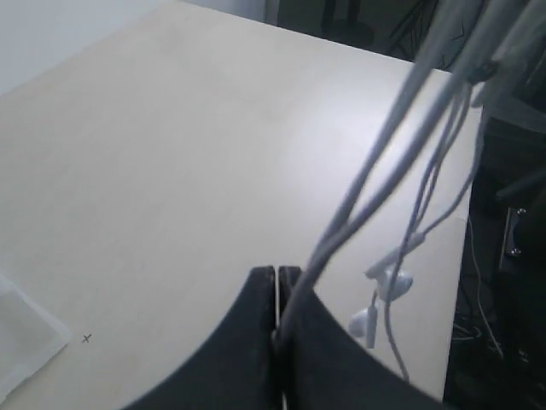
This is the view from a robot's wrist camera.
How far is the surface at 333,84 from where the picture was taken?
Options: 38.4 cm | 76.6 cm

76.6 cm

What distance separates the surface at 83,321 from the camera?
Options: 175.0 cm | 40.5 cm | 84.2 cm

40.5 cm

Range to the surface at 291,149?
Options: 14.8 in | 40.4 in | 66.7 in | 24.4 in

24.4 in

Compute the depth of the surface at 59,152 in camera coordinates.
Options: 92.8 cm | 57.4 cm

57.4 cm

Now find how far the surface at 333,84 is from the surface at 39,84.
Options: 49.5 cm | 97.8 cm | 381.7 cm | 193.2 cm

49.5 cm

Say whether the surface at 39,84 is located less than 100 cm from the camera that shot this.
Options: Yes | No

Yes

